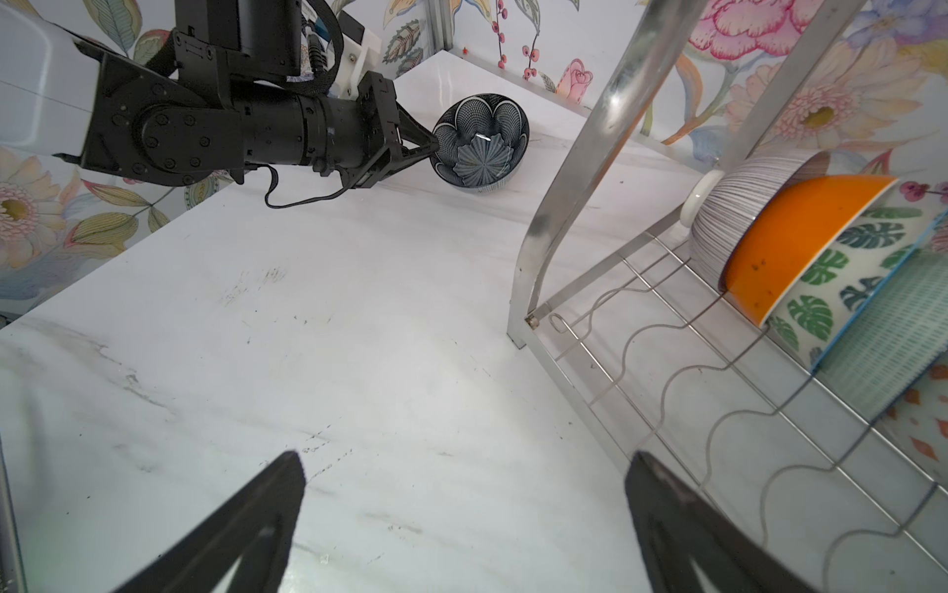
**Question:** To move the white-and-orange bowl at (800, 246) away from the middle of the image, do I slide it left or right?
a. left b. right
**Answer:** b

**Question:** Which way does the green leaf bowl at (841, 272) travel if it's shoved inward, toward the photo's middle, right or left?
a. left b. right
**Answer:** a

